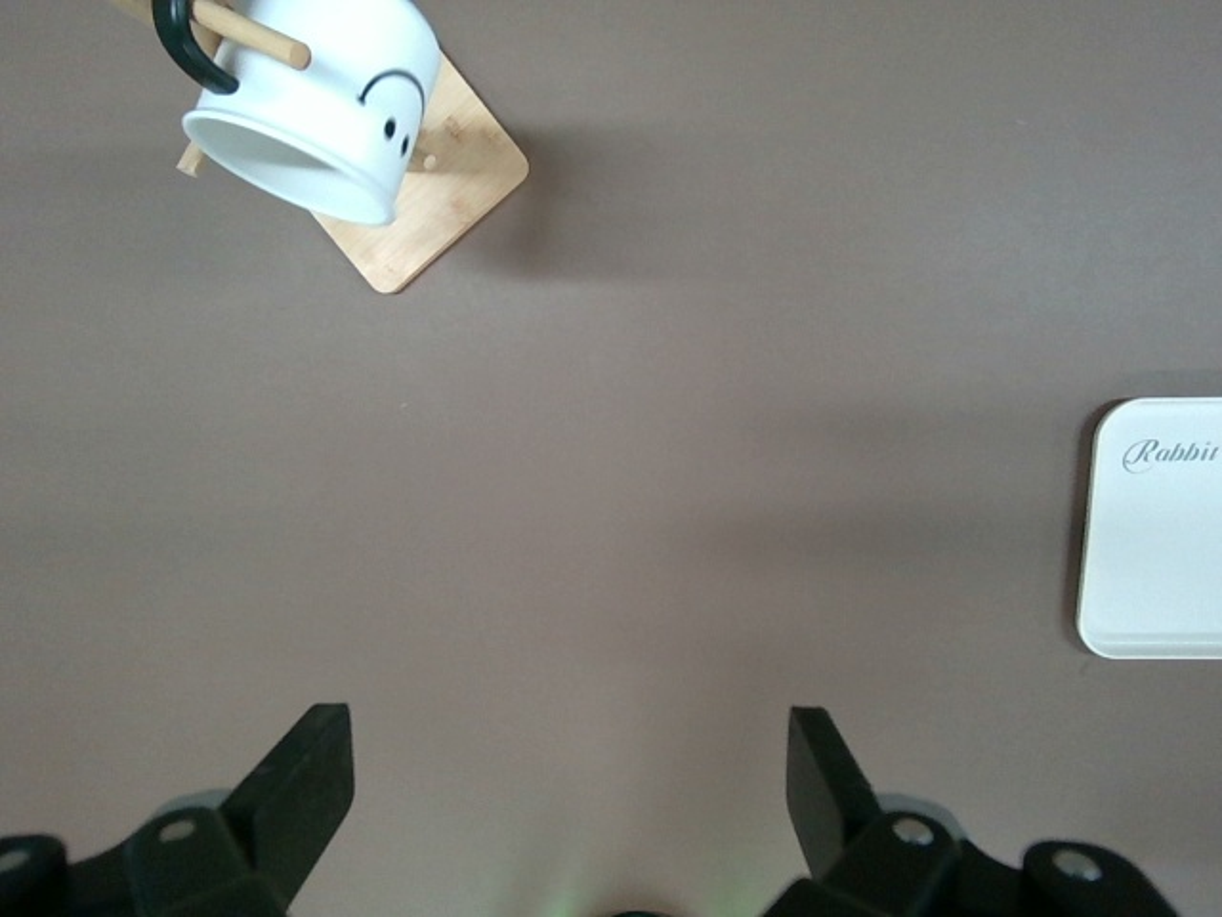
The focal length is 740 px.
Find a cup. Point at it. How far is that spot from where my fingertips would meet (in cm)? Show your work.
Where the fingertips would meet: pixel (570, 746), depth ≈ 16.4 cm
Cup: pixel (319, 134), depth ≈ 30.7 cm
Forward = object depth - fingertip depth = 30.7 - 16.4 = 14.3 cm
Right of the fingertips ≈ -11.4 cm
Down from the fingertips ≈ -20.1 cm
Straight-line distance = √(forward² + right² + down²) = √(14.3² + (-11.4)² + (-20.1)²) = 27.2 cm
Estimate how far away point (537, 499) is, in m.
0.634
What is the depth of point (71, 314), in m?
0.627
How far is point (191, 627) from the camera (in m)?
0.673
